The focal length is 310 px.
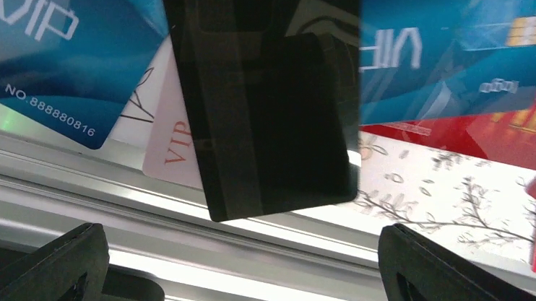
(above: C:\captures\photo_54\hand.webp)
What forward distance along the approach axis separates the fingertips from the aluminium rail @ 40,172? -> 27 millimetres
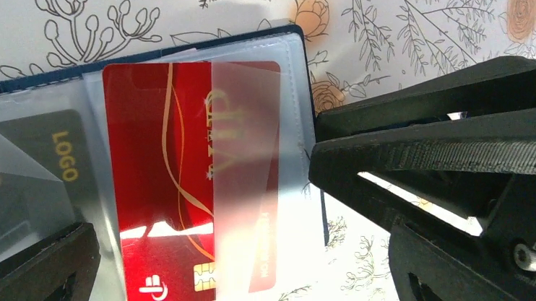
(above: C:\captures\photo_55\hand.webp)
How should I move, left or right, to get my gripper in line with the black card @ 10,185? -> left
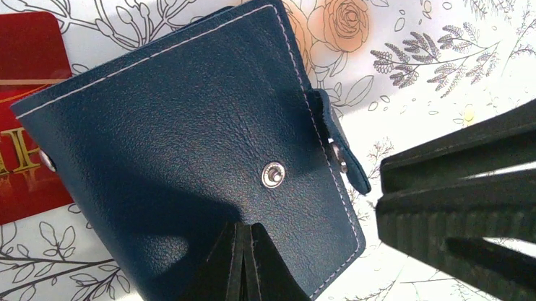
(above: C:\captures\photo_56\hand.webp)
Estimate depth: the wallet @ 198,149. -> 89 millimetres
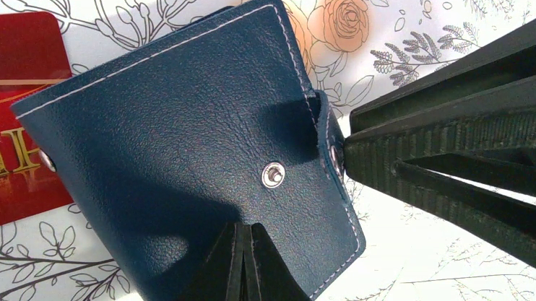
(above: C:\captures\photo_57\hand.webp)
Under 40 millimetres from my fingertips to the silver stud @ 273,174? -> yep
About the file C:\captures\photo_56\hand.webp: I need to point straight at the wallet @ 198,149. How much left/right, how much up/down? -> 13 millimetres to the left; 28 millimetres up
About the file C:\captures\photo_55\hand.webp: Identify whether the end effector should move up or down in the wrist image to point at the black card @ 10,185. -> up
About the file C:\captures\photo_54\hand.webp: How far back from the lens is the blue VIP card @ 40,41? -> 85 millimetres
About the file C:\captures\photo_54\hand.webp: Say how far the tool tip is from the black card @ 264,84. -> 47 millimetres
